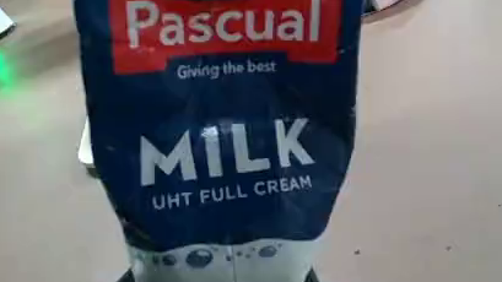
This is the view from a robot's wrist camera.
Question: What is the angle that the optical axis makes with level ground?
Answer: about 35°

